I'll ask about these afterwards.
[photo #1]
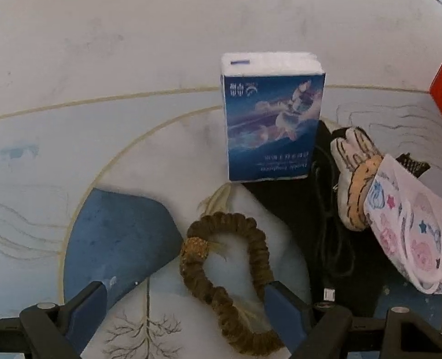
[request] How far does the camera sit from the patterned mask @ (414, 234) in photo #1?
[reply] approximately 18.9 cm
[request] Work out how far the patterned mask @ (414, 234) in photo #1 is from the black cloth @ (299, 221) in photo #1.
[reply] approximately 7.6 cm
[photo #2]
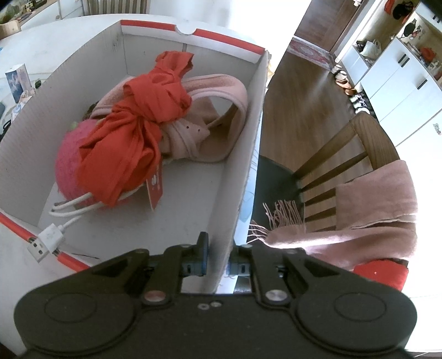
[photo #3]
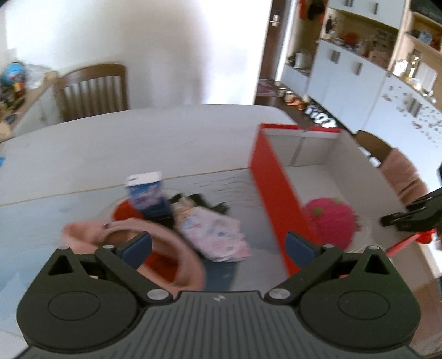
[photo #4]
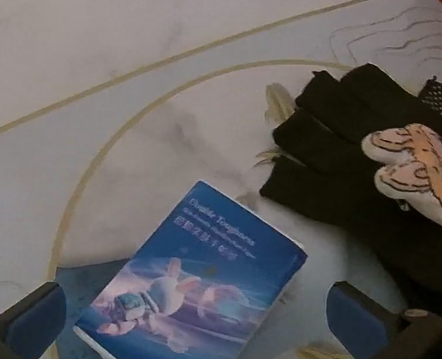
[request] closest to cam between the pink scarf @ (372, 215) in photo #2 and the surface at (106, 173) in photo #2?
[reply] the surface at (106, 173) in photo #2
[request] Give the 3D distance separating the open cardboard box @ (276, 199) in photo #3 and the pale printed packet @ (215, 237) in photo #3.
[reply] approximately 11.0 cm
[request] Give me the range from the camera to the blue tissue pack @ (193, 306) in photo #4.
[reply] approximately 14.7 cm
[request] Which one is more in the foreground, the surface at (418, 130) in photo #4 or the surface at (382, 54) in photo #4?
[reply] the surface at (418, 130) in photo #4
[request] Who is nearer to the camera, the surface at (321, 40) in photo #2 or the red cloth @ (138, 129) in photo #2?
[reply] the red cloth @ (138, 129) in photo #2
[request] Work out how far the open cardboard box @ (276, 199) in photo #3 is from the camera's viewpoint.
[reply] approximately 31.1 cm
